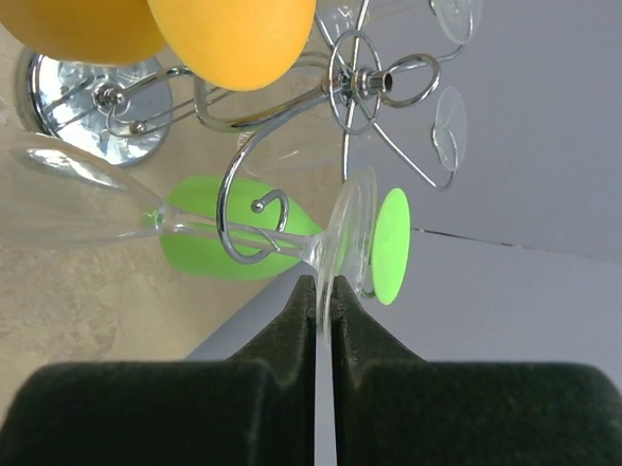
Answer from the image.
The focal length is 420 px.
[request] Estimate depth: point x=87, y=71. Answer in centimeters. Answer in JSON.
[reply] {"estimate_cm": 40.4}
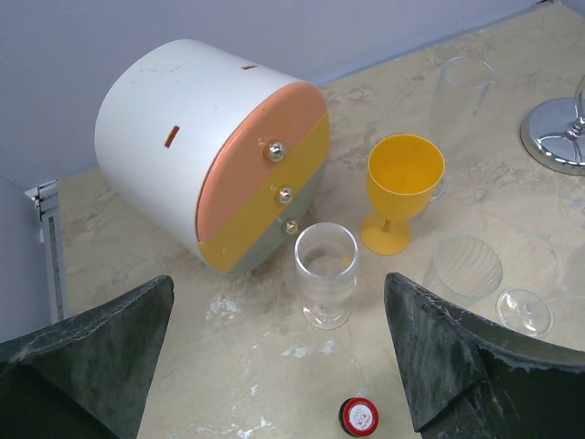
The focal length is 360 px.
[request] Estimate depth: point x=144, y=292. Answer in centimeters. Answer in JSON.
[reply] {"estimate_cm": 12.3}
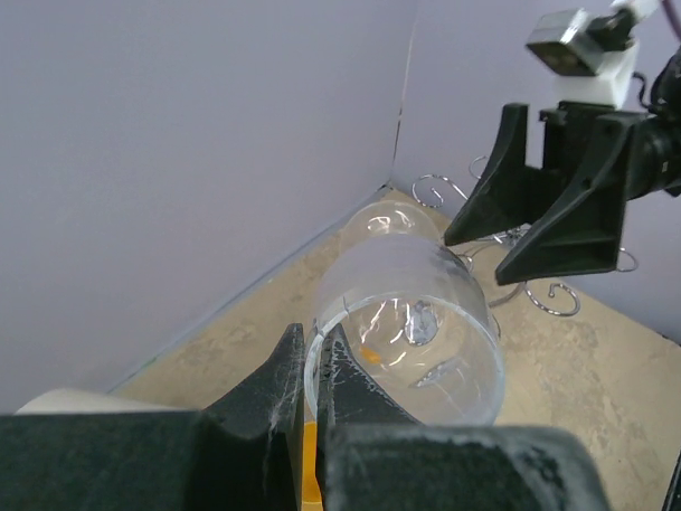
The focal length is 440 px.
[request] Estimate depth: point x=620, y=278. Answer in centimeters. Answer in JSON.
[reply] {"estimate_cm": 84.0}
